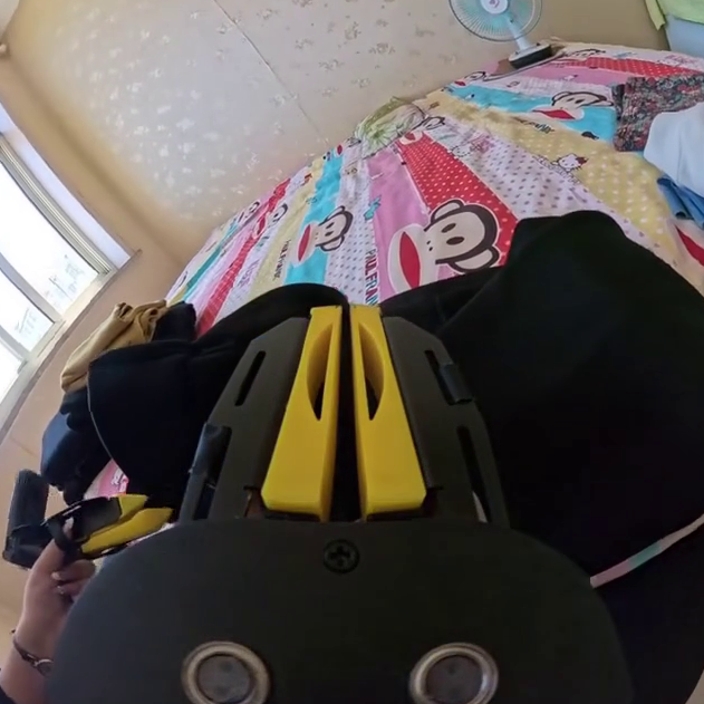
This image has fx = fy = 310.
The camera is separated from the spot at <271, 260> by 77.6 cm.
The camera is separated from the spot at <317, 100> by 120.2 cm.
The camera is separated from the spot at <153, 145> by 136.7 cm.
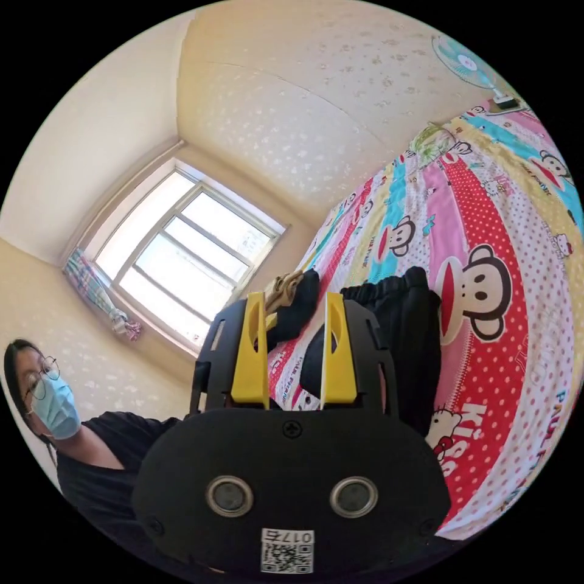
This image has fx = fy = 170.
The camera is separated from the spot at <344, 148> by 104.9 cm.
The camera is separated from the spot at <354, 358> by 7.2 cm.
The camera is separated from the spot at <261, 269> by 182.3 cm.
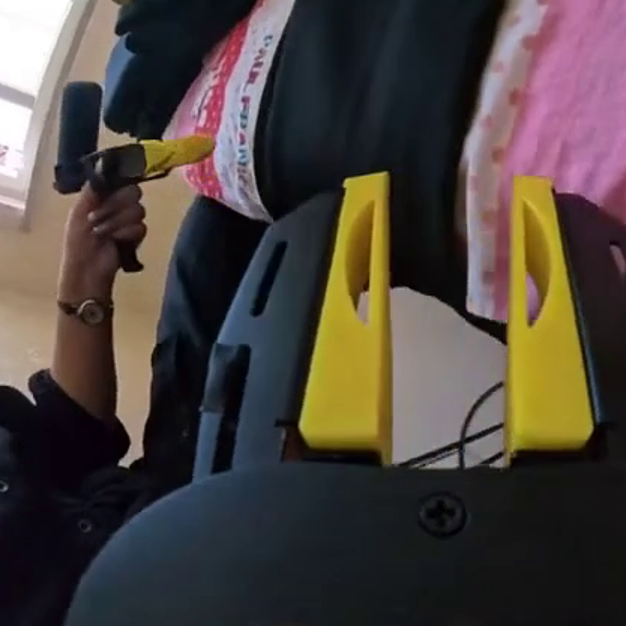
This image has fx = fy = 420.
The camera is separated from the spot at <596, 84> by 13.7 cm.
The camera is separated from the spot at <490, 177> by 19.0 cm.
The camera is separated from the spot at <240, 146> by 44.8 cm.
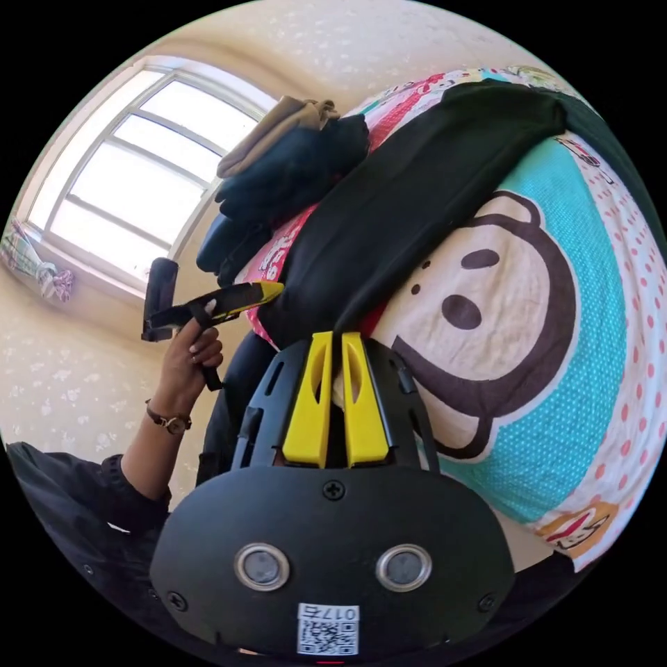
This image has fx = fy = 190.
The camera is separated from the spot at <290, 171> by 27.1 cm.
The camera is separated from the spot at <376, 367> by 9.3 cm.
The camera is separated from the spot at <369, 390> by 8.2 cm.
